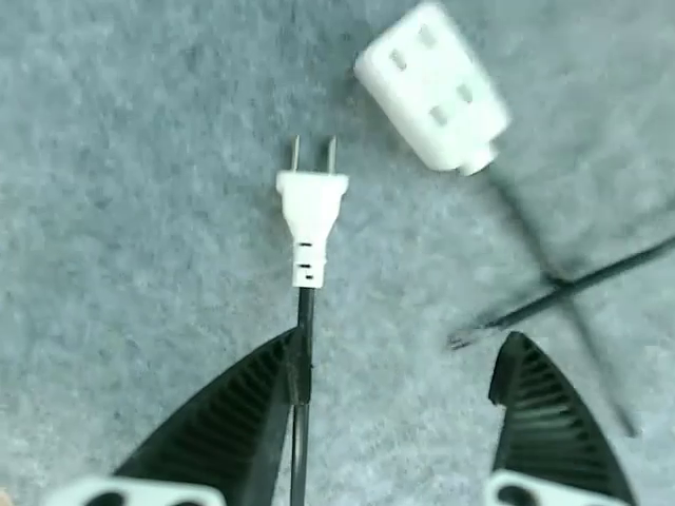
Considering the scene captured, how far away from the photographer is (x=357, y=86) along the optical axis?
0.546 ft

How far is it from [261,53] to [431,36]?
0.06 metres

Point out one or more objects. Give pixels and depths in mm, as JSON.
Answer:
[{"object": "white multi-outlet socket", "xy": [435, 86], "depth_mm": 150}, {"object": "white two-prong plug", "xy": [311, 216], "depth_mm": 157}]

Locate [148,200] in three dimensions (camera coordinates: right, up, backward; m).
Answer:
(-0.069, 0.018, -0.163)

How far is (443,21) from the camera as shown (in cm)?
14.8

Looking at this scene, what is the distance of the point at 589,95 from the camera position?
0.17m

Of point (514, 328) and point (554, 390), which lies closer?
point (554, 390)

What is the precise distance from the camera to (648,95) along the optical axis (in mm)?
178

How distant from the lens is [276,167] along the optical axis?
0.17 metres

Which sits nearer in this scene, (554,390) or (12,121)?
(554,390)

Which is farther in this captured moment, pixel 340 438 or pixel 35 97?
pixel 340 438

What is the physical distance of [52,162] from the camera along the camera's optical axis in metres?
0.16

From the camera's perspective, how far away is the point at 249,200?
0.17 meters

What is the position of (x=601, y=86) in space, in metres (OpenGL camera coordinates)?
(0.093, 0.061, -0.176)

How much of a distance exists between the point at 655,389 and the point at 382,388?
0.12 metres

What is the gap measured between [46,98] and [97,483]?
0.13m

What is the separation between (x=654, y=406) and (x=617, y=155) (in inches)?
4.24

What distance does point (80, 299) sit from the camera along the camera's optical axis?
167mm
